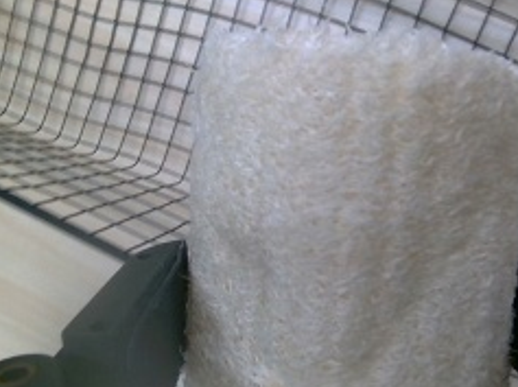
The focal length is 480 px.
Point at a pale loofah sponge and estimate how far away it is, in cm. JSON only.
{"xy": [352, 254], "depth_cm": 6.9}
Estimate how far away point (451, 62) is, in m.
0.064
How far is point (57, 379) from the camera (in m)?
0.063
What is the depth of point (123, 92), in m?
0.239
